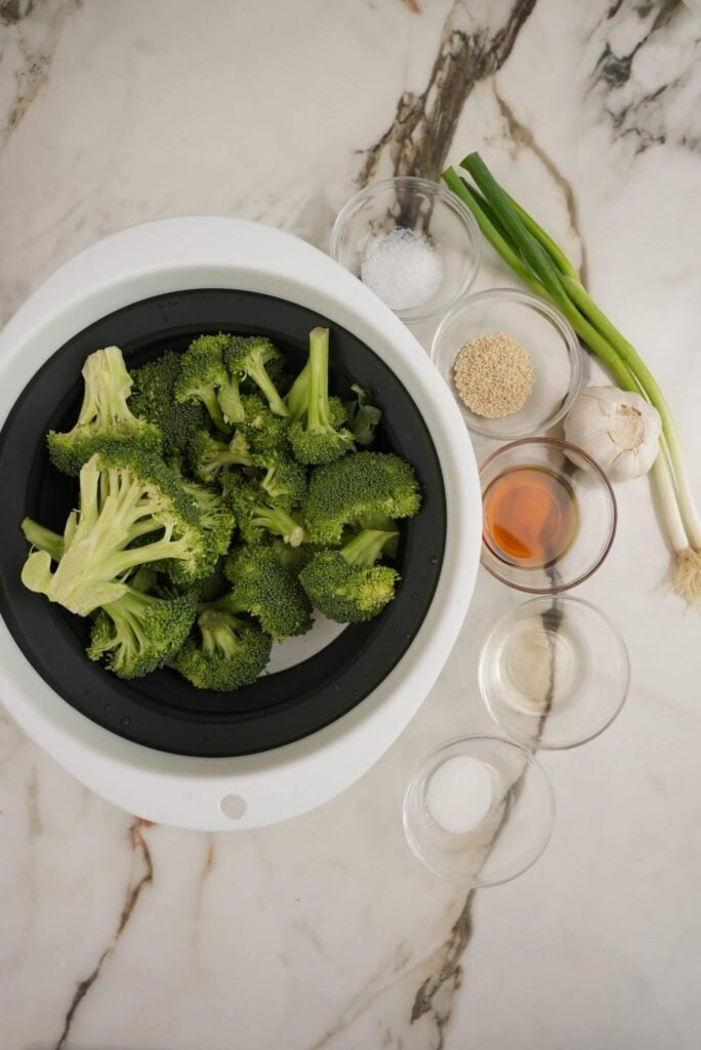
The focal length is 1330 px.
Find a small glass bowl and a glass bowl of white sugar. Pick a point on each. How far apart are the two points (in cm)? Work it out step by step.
Small glass bowl: pixel (586, 514), depth ≈ 69.9 cm
Glass bowl of white sugar: pixel (479, 811), depth ≈ 71.5 cm
Gap across the image ≈ 16.9 cm
Depth gap = 71.5 - 69.9 = 1.6 cm
Total distance = sqrt(gap across the image^2 + depth gap^2) = sqrt(16.9^2 + 1.6^2) = 17.0 cm
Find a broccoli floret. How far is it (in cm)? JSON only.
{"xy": [119, 531], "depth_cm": 58.7}
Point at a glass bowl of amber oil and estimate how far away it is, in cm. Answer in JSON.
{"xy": [544, 515], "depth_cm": 70.7}
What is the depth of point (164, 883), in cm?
70.9
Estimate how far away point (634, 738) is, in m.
0.71
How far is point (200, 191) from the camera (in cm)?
69.9
